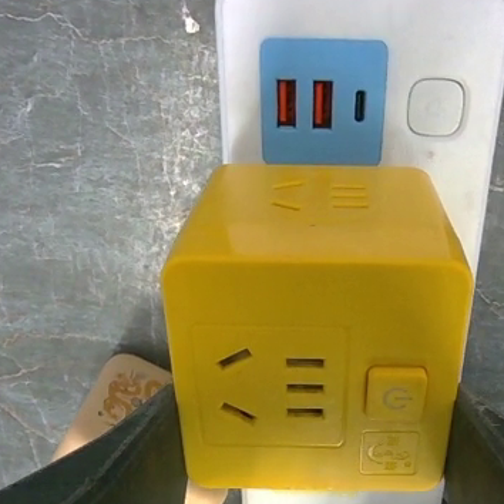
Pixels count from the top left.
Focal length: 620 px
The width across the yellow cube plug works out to 6 cm.
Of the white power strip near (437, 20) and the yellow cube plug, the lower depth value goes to the yellow cube plug.
